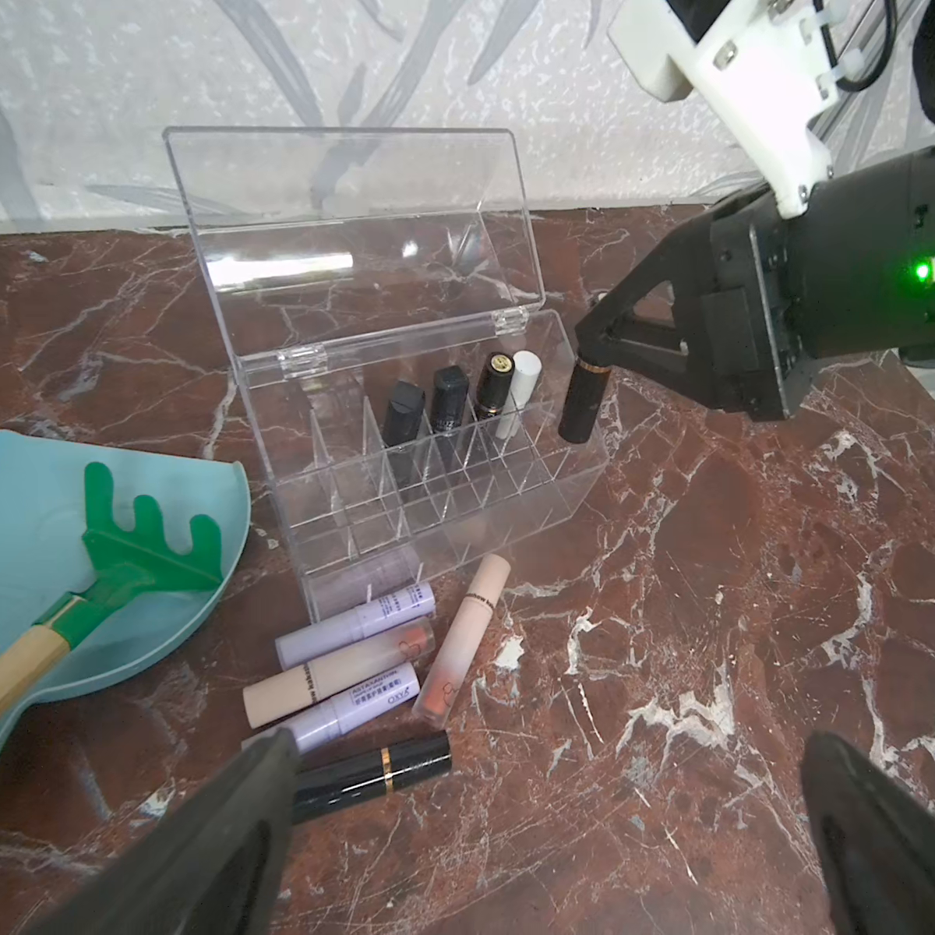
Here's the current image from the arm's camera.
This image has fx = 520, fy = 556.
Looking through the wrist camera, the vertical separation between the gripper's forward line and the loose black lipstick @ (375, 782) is 14.5 cm down.
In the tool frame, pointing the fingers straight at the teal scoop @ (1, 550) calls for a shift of 26.8 cm left and 6.4 cm down.
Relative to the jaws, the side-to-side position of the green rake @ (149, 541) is 20.0 cm left.
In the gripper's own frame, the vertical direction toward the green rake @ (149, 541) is down.
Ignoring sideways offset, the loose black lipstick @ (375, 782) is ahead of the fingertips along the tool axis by 9.2 cm.
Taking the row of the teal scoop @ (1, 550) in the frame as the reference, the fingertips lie below it.
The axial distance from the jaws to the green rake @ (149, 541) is 15.8 cm.
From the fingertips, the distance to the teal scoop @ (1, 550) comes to 31.4 cm.
